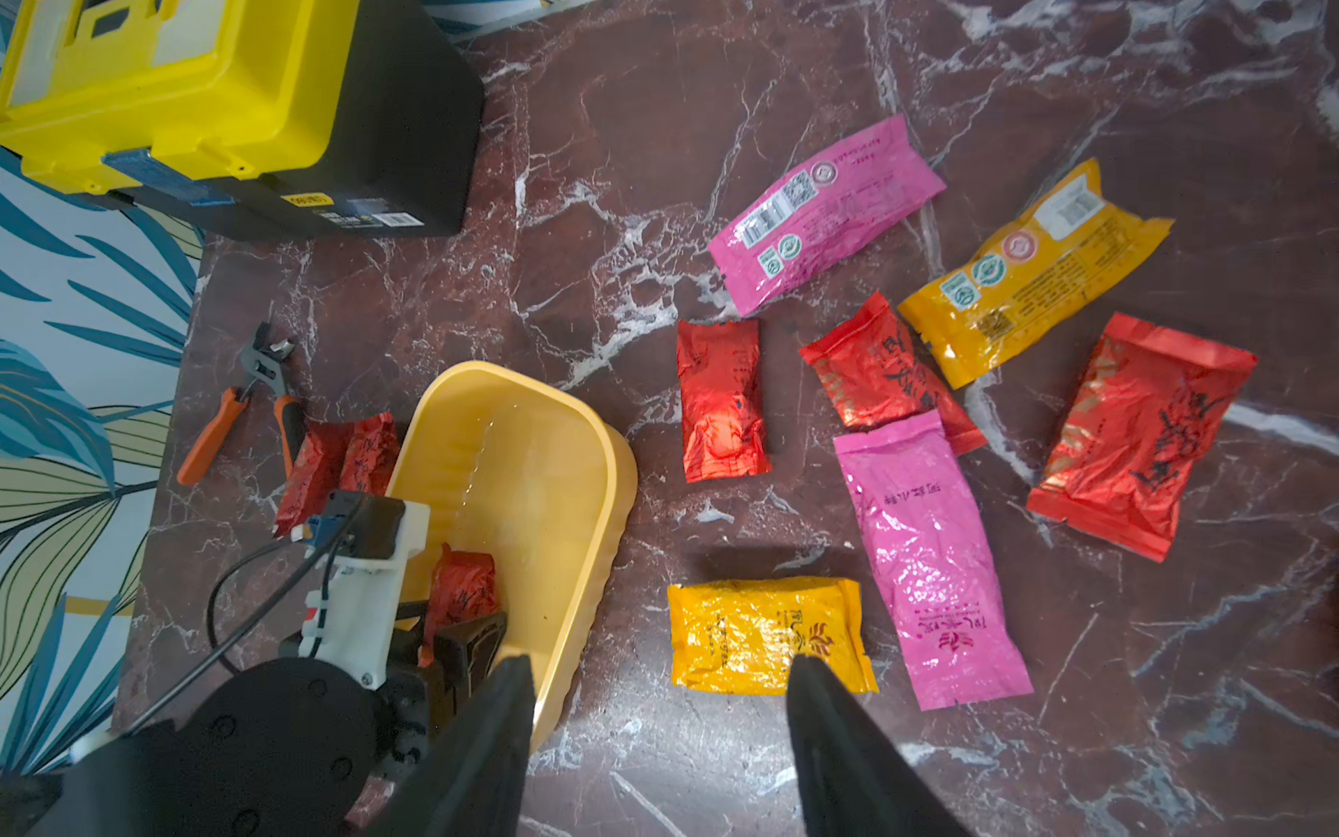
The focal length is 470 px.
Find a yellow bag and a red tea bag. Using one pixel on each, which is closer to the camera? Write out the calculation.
Yellow bag: at (1076, 245), depth ≈ 23.5 cm
Red tea bag: at (881, 385), depth ≈ 26.0 cm
Comparison: 23.5 < 26.0
Closer: yellow bag
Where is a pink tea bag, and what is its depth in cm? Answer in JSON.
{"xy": [923, 533], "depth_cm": 23.8}
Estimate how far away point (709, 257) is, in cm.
34.1
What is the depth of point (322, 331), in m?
0.475
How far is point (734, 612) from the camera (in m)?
0.268
